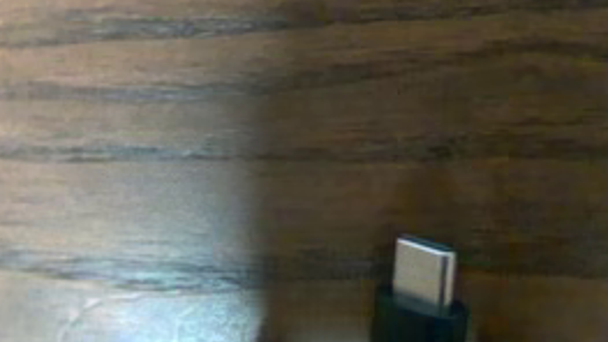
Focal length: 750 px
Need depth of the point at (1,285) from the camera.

0.104 metres

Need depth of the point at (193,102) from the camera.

0.093 metres

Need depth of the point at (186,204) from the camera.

0.096 metres

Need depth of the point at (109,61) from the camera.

0.094 metres

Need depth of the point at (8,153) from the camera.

0.099 metres

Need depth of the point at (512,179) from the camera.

0.088 metres

